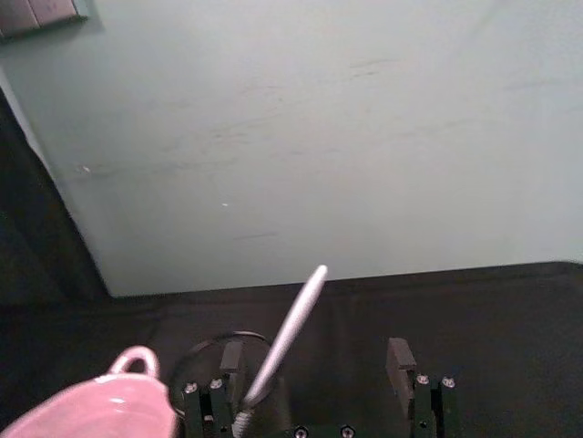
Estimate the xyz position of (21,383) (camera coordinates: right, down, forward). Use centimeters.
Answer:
(-35.3, 21.5, 46.5)

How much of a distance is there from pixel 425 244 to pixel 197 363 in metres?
0.66

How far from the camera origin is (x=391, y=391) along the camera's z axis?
353mm

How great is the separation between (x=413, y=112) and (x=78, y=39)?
713mm

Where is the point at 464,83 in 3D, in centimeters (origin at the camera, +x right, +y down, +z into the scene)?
(33.3, -26.1, 68.4)

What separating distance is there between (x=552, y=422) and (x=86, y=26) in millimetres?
966

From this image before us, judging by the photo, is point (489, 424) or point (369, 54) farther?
point (369, 54)

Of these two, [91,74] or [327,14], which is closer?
[327,14]

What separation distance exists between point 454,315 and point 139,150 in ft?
2.41

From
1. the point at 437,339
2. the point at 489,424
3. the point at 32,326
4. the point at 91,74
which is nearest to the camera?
the point at 489,424

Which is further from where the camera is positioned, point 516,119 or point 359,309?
point 516,119

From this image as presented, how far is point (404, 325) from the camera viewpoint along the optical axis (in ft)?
1.40

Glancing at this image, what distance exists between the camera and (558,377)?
0.34m

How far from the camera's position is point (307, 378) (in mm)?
390

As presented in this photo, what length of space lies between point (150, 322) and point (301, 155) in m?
0.45

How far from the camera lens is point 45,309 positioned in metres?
0.63

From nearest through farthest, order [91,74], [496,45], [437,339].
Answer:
[437,339], [496,45], [91,74]

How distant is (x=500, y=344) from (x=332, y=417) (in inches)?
7.76

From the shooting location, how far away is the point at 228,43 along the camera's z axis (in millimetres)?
712

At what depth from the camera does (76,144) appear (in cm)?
85.1

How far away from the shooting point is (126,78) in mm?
769

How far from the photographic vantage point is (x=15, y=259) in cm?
85.7

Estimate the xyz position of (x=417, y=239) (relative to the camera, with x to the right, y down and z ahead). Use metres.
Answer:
(0.293, 0.046, 0.829)
